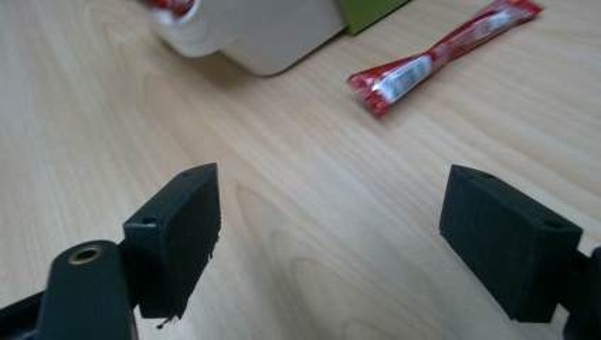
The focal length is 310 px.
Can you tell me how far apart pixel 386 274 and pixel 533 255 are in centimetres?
6.0

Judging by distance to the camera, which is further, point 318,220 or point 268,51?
point 268,51

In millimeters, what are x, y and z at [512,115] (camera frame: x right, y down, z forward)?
(108, -28, 156)

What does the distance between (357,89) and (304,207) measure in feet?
0.221

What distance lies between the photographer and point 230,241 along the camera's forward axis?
13.3 centimetres

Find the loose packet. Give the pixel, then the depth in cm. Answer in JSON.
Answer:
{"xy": [441, 60], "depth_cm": 16.6}

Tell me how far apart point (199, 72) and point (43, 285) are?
0.145m

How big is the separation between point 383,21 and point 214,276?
0.201m

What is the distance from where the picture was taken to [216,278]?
124mm

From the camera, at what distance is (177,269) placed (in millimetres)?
70

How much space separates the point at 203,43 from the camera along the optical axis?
5.81 inches

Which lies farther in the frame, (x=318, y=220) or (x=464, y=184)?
(x=318, y=220)

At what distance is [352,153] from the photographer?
0.502 feet

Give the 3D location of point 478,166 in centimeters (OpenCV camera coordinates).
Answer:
(8.2, -0.1, 14.0)

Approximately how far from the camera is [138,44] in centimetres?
24.2

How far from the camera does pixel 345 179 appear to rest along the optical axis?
145mm

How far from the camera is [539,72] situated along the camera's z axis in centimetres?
17.2

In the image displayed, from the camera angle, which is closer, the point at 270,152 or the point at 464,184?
the point at 464,184
